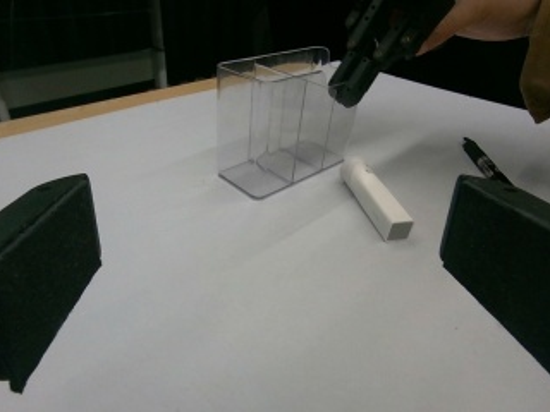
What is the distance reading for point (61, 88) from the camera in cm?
171.8

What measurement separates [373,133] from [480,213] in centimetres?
40.7

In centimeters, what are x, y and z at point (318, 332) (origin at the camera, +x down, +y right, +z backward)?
(7.3, 2.5, -21.9)

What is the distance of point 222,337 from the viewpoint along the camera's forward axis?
8.25 inches

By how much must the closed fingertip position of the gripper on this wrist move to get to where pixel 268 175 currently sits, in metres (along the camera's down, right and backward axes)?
(-0.021, -0.001, -0.214)

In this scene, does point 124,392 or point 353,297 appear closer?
point 124,392

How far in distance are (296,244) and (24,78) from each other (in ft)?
5.962

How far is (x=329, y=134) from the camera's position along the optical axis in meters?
0.350

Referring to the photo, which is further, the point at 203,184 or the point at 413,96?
the point at 413,96

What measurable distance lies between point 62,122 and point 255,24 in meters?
1.430

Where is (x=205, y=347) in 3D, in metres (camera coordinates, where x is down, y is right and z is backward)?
(0.078, -0.039, -0.203)

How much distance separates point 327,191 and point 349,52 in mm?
135

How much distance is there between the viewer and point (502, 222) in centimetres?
7.0

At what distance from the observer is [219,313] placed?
223mm

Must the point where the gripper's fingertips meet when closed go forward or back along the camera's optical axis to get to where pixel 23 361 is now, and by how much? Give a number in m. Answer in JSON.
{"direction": "back", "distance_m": 0.047}

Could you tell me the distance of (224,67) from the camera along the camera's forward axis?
29.5cm

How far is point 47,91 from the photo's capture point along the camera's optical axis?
5.488ft

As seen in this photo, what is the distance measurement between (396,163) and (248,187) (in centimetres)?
16.7

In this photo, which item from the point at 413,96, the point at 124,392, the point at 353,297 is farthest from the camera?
the point at 413,96

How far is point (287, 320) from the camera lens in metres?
0.224

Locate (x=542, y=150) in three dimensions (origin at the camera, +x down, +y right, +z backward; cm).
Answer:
(-6.4, 30.4, -45.0)

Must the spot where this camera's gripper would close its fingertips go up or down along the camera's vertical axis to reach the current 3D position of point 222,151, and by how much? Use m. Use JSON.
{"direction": "up", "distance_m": 0.044}

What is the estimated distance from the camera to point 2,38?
1.690 metres

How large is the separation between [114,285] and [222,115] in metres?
0.160

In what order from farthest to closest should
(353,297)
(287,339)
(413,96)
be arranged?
(413,96), (353,297), (287,339)

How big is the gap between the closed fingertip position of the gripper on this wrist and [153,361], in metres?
0.136

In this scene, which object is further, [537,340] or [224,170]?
[224,170]
